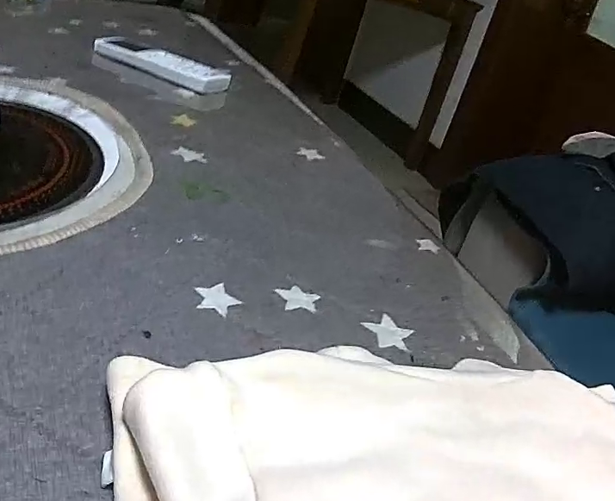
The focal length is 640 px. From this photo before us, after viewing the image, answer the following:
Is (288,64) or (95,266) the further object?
(288,64)

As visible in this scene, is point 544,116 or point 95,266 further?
point 544,116

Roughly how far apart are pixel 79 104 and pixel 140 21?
38.2 cm

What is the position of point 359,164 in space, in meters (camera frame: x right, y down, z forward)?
(0.045, -0.075, 0.549)

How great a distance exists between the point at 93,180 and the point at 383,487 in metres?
0.277

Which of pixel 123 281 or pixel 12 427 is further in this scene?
pixel 123 281

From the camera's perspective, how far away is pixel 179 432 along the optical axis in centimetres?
19.6

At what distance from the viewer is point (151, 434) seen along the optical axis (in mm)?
195

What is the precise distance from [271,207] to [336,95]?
285.2 cm

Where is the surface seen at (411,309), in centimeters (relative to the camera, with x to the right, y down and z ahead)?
(6.0, 3.3, 36.5)

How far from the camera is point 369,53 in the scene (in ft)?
9.682

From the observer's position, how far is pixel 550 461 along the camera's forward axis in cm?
25.3

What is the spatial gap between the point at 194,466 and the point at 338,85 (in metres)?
3.103

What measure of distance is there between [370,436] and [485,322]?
6.99 inches

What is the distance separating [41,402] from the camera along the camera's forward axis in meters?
0.223

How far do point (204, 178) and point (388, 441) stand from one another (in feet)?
0.840

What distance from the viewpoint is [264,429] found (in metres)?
0.214

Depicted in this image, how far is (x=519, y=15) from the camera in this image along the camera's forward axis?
2226 millimetres

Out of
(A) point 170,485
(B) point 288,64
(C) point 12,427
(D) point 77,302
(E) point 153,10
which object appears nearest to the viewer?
(A) point 170,485

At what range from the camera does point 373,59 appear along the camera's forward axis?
2933mm

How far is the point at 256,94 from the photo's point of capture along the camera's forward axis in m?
0.643

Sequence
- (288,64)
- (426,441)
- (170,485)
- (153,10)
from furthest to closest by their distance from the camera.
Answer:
(288,64) > (153,10) > (426,441) > (170,485)

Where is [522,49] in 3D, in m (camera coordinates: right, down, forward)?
(0.832, -0.799, 2.306)
